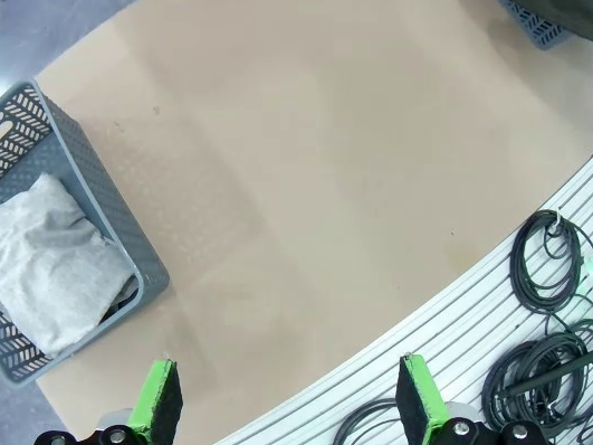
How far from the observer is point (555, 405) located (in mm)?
617

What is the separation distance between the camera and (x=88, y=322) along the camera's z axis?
0.384m

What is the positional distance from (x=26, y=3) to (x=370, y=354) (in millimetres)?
2095

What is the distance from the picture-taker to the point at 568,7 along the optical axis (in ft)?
1.341

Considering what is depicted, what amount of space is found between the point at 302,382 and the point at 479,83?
0.480 metres

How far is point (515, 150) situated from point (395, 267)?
24.8 centimetres

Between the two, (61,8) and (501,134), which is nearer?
(501,134)

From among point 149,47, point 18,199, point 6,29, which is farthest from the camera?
point 6,29

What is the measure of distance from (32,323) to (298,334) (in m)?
0.317

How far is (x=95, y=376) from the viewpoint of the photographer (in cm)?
47.2

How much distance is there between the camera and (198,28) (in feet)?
1.698

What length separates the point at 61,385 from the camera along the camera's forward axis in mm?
469

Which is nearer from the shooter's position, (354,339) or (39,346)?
(39,346)

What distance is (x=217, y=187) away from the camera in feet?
1.635

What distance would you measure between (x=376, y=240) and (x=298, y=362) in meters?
0.180

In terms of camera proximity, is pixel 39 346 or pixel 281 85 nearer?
pixel 39 346

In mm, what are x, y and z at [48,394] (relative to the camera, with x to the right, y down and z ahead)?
(-355, 245, 466)

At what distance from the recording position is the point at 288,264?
1.616 feet

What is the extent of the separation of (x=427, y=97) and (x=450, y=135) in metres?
0.061

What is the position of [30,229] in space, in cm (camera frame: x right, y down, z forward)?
(-29.3, 0.5, 37.9)

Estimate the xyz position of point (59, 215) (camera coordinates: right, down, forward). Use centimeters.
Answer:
(-28.3, -1.1, 42.8)

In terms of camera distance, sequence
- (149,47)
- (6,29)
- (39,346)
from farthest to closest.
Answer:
(6,29) → (149,47) → (39,346)

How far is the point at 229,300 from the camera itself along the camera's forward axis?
19.16 inches
